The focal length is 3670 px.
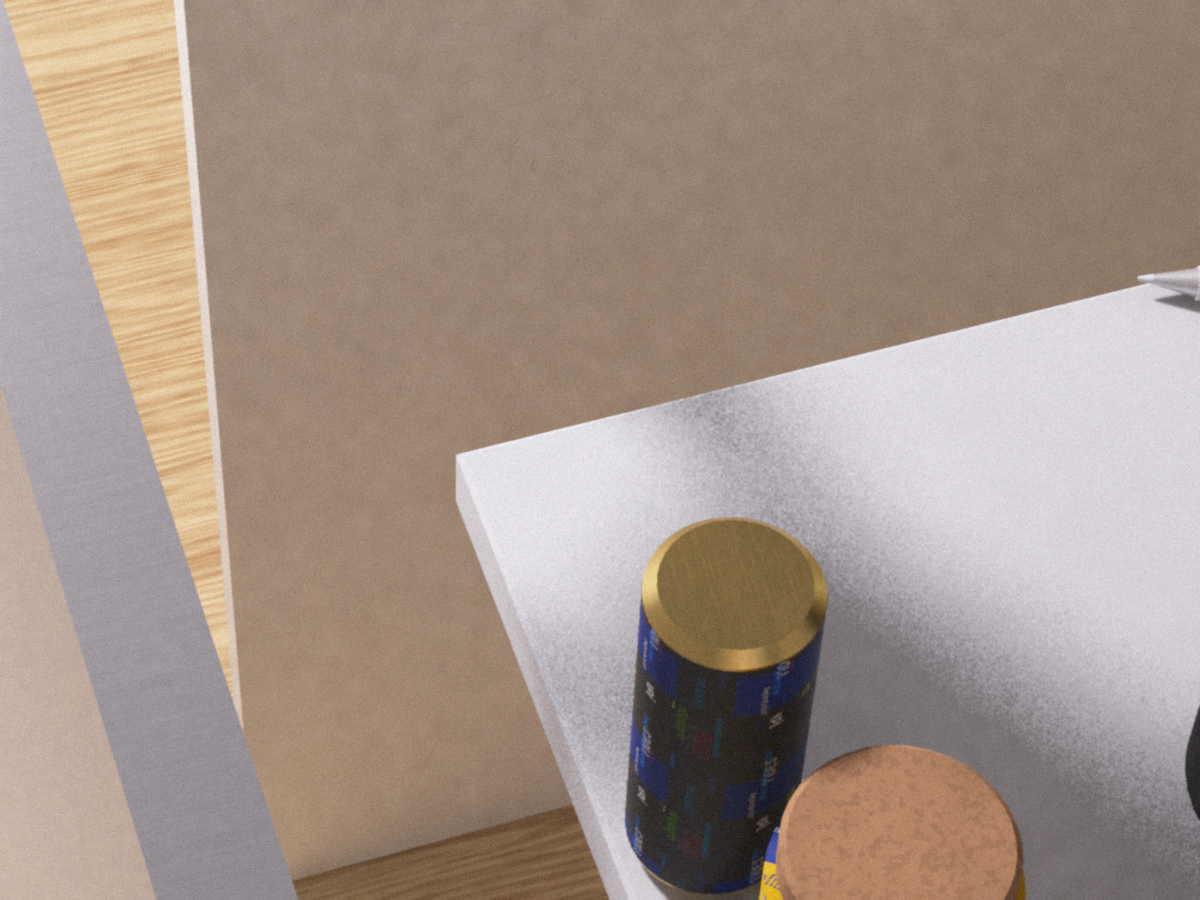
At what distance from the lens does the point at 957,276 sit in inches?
73.58

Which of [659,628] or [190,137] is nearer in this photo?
[659,628]

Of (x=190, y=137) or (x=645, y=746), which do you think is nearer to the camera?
(x=645, y=746)

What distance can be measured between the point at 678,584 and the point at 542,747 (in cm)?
106.6

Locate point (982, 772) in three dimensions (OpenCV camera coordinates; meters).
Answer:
(0.121, 0.102, 1.166)

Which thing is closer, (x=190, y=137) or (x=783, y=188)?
(x=190, y=137)

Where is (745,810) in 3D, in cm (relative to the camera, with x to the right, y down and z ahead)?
(4.3, 10.7, 109.3)

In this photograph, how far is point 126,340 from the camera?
2.358m

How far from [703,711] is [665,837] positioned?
0.077 meters

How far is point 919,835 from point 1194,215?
93.2 centimetres

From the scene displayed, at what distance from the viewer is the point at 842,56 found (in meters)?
1.701

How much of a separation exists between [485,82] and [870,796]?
67.4 cm

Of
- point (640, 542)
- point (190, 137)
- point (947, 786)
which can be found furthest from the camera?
point (190, 137)

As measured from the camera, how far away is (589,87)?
1.660 m

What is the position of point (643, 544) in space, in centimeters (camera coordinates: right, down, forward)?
(1.4, 3.1, 121.5)

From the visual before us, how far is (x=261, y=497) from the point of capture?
1822mm

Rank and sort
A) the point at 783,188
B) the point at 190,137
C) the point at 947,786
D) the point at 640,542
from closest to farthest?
1. the point at 947,786
2. the point at 640,542
3. the point at 190,137
4. the point at 783,188

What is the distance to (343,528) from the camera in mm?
1866

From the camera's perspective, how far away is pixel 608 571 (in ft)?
3.963

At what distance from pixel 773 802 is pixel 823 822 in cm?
7.9

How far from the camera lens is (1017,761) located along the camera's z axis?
3.835 feet

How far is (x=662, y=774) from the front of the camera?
108.7 cm

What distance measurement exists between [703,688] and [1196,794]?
196mm
